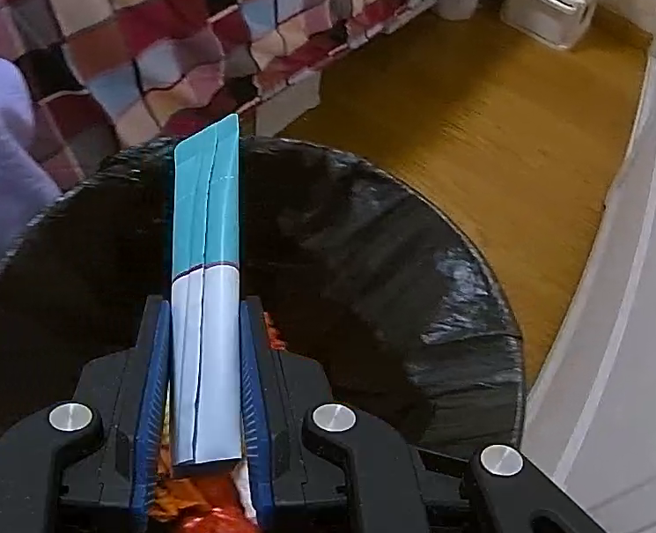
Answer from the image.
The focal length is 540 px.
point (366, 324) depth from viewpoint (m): 0.308
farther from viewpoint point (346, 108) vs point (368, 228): point (346, 108)
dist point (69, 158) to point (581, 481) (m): 0.602
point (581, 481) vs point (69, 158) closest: point (581, 481)
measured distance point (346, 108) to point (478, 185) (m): 0.358
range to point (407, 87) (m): 1.315
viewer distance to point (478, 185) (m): 1.148
